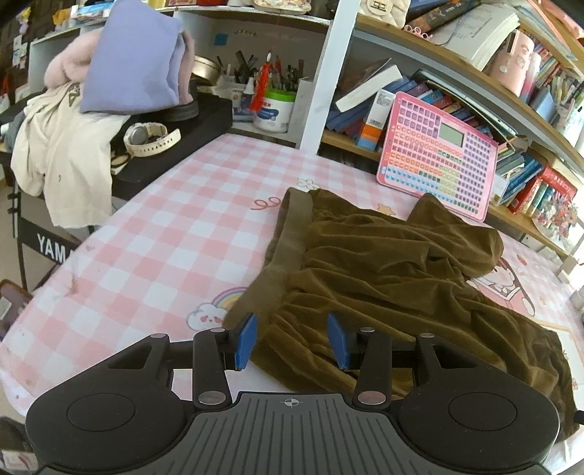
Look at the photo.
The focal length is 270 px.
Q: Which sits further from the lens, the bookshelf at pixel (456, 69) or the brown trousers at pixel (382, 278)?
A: bookshelf
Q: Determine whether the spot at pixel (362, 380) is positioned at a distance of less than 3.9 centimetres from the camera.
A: no
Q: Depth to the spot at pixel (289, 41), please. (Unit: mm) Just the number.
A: 632
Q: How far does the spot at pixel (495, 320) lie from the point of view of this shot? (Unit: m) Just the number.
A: 0.258
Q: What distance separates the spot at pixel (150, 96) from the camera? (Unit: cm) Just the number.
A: 34.0
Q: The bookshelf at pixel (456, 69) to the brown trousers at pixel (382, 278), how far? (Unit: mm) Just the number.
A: 558
